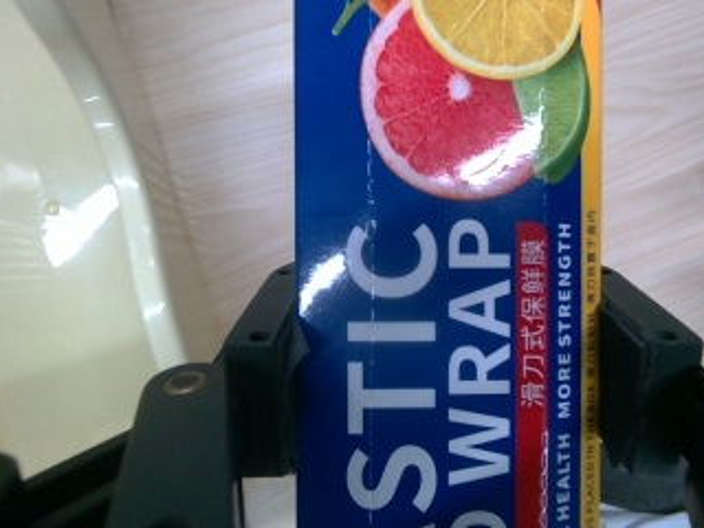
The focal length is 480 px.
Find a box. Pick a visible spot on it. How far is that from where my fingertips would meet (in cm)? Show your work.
Where the fingertips would meet: pixel (432, 296), depth ≈ 11.4 cm
Box: pixel (449, 273), depth ≈ 8.5 cm
Forward = object depth − fingertip depth = 8.5 − 11.4 = -2.9 cm
Right of the fingertips ≈ 0.1 cm
Down from the fingertips ≈ -0.6 cm
Straight-line distance = √(forward² + right² + down²) = √((-2.9)² + 0.1² + (-0.6)²) = 3.0 cm
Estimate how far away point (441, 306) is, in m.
0.085
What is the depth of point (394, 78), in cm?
8.4
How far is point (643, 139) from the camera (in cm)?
38.1
